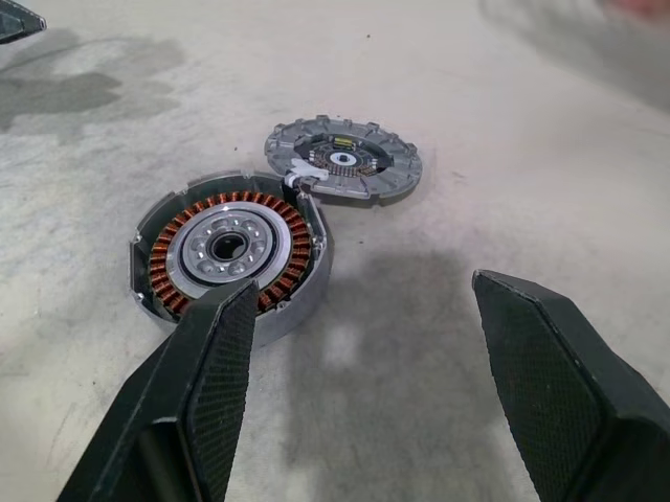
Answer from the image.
Operator: Give the depth of the point at [537, 234] relative to the camera. (in cm) Digits only.
Robot: 21.6
Operator: The point at [288, 184] is how far from the camera? (in cm) Digits only.
Robot: 21.7
Operator: Find the depth of the point at [240, 184]. (in cm) Digits only.
Robot: 22.7
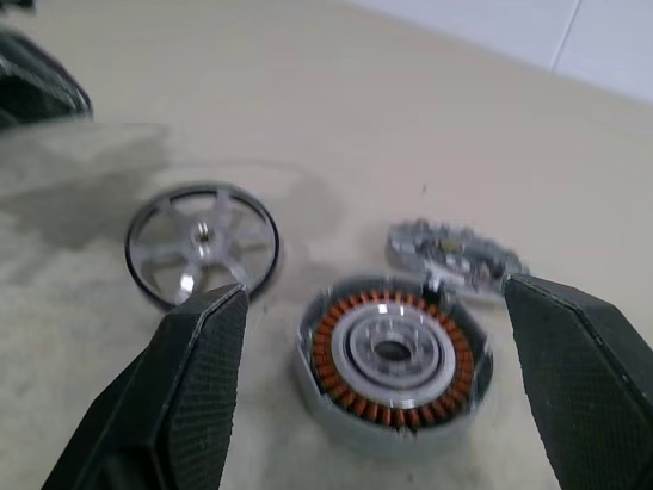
Operator: Give the depth of the point at [468, 466] relative to the camera. (in cm) Digits only.
Robot: 19.9
Operator: The point at [134, 383] is how far from the camera? (in cm) Digits only.
Robot: 6.5
Operator: Find the depth of the point at [630, 390]. (in cm) Digits only.
Robot: 6.2
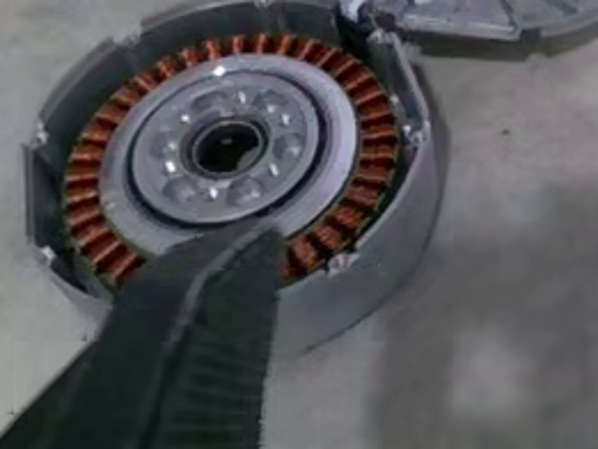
Operator: Give the depth of the point at [92, 138] relative to the camera. (in cm) Digits only.
Robot: 22.7
Operator: The point at [530, 136] is how far from the camera? (in cm) Digits only.
Robot: 22.3
Operator: Find the depth of the point at [260, 120]. (in cm) Digits only.
Robot: 21.8
